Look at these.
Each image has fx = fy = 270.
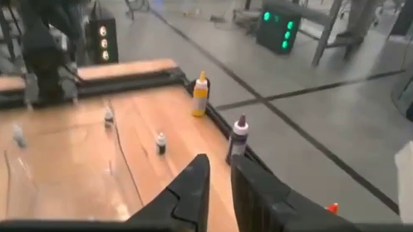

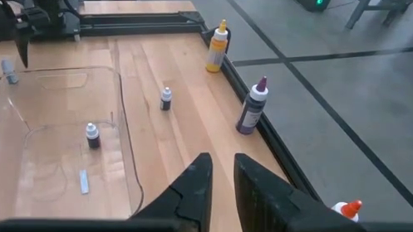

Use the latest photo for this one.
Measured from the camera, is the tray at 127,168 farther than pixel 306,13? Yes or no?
no
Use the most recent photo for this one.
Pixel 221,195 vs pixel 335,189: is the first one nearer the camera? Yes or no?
yes
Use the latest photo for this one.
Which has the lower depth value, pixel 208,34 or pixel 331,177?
pixel 208,34
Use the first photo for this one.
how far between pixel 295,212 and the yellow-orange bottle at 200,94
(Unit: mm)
~610 mm
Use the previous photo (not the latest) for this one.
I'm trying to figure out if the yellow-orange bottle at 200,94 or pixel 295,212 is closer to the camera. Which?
pixel 295,212
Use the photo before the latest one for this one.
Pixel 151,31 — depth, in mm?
~3738 mm
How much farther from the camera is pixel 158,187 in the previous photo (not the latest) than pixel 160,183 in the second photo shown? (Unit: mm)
93 mm
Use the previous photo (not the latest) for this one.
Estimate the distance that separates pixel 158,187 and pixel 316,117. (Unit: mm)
~2122 mm
